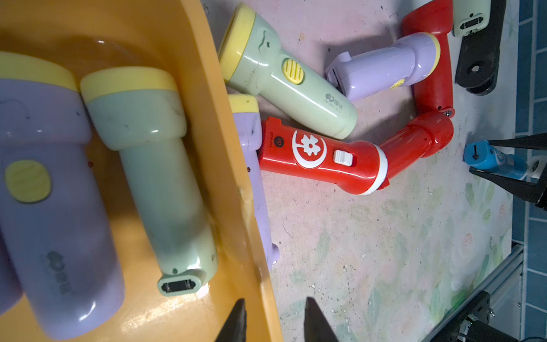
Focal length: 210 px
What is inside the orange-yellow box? Purple and pale green flashlights
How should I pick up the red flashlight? Grip it around the barrel
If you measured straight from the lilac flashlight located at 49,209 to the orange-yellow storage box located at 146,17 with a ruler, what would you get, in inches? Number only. 3.8
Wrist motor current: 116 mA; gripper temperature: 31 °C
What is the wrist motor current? The wrist motor current is 116 mA.
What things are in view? There are purple, pale green and red toy-like flashlights, an orange-yellow box, a patterned light surface, dark gripper fingers and a small blue object.
